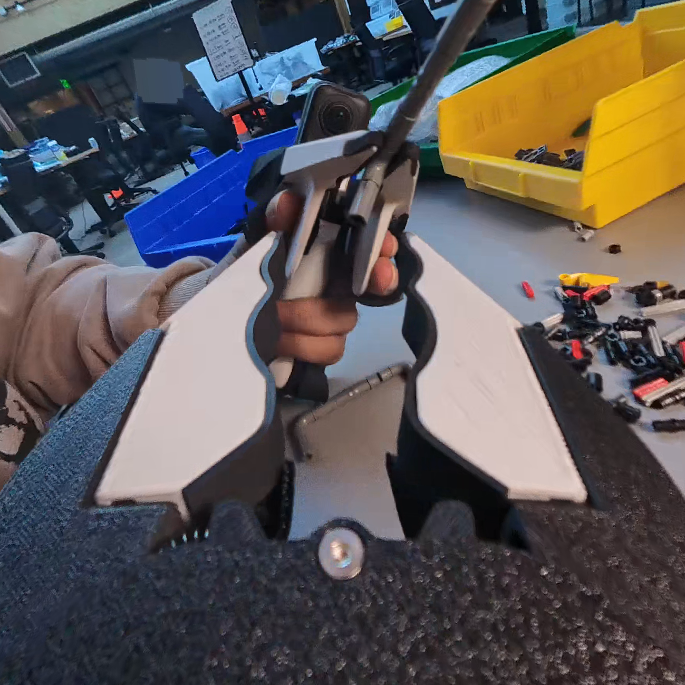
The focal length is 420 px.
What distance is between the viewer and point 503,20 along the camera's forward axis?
168.73 inches

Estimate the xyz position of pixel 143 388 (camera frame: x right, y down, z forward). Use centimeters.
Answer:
(-3.7, 0.7, 8.1)

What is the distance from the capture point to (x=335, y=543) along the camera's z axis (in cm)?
5.8

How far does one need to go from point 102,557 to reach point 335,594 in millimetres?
30

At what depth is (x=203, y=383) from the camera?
0.082 meters

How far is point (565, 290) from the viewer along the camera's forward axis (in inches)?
11.14

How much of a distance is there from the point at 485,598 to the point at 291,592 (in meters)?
0.022

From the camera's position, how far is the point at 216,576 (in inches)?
2.15

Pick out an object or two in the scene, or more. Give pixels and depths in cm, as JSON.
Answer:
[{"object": "table", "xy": [525, 227], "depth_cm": 36.6}]

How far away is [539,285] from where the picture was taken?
30.2cm

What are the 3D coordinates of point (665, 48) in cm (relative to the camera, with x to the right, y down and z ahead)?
(36.9, -33.7, 43.2)

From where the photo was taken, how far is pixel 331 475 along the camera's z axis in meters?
0.246

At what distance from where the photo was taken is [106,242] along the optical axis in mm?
3991

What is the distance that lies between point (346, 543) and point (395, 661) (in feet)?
0.042
